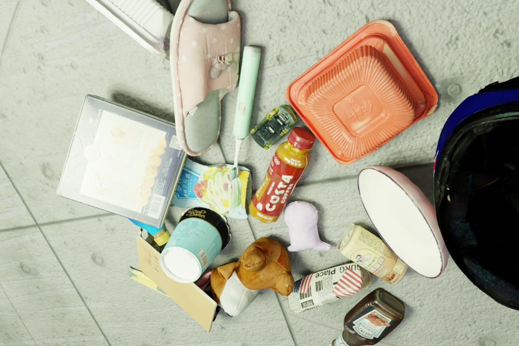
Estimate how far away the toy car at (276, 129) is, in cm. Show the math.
Endpoints: (256, 142), (293, 109)
Physical size ≈ 8.0 cm
Size in pixels = √((293 - 256)² + (142 - 109)²) = 50 px
Focal length ≈ 440 px
Depth = focal length × physical size / size in pixels = 440 × 8.0 / 50 = 70.4 cm
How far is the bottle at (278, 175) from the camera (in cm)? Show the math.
Endpoints: (306, 128), (260, 221)
Physical size ≈ 17.3 cm
Size in pixels = √((306 - 260)² + (221 - 128)²) = 104 px
Depth = focal length × physical size / size in pixels = 440 × 17.3 / 104 = 73.2 cm
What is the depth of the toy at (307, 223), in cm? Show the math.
Endpoints: (302, 200), (302, 250)
Physical size ≈ 8.8 cm
Size in pixels = 250 - 200 = 50 px
Depth = focal length × physical size / size in pixels = 440 × 8.8 / 50 = 77.4 cm
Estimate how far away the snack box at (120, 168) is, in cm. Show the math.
Endpoints: (71, 140), (180, 177)
Physical size ≈ 19.4 cm
Size in pixels = √((180 - 71)² + (177 - 140)²) = 115 px
Depth = focal length × physical size / size in pixels = 440 × 19.4 / 115 = 74.2 cm
